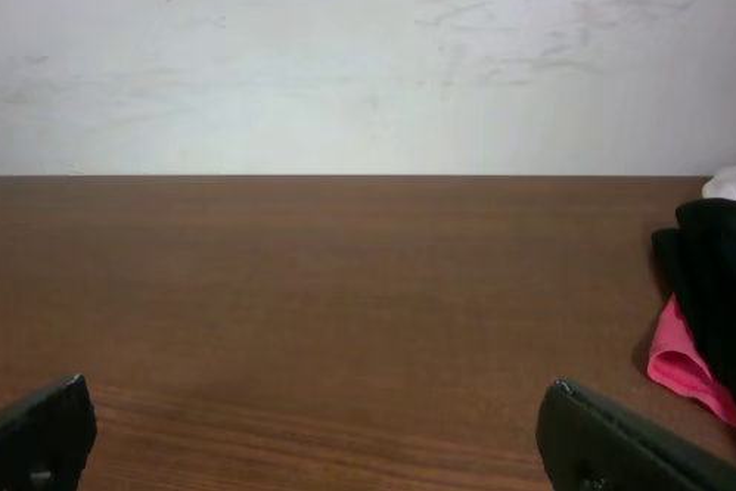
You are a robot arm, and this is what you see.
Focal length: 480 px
Q: How far must the arm move sideways so the gripper is aligned with the black garment near column 733, row 286? [cm] Roughly is fine.
A: 26 cm right
Q: What's the remaining forward stroke to the black garment near column 733, row 286? [cm] Roughly is fine.
A: 19 cm
